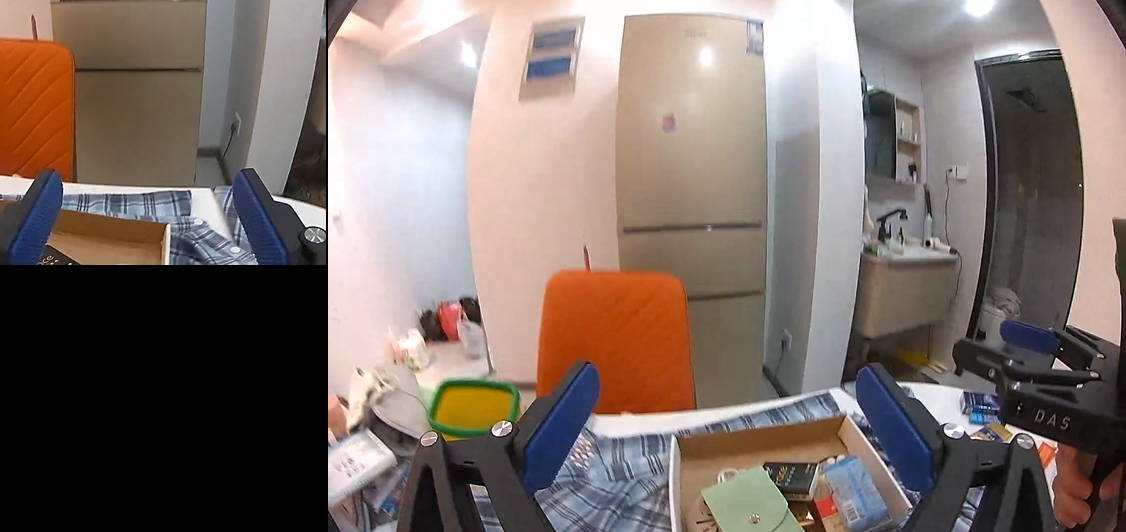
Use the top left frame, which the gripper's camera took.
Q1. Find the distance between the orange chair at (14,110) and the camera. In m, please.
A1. Approximately 0.634 m.

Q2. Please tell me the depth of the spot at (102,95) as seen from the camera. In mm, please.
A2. Approximately 1063 mm.

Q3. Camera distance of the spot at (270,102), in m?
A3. Approximately 1.192 m.

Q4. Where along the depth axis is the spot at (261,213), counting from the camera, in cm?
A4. Approximately 9.1 cm.

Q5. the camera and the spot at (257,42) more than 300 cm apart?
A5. No.

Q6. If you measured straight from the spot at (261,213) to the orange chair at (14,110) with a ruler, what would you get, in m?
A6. Approximately 0.658 m.

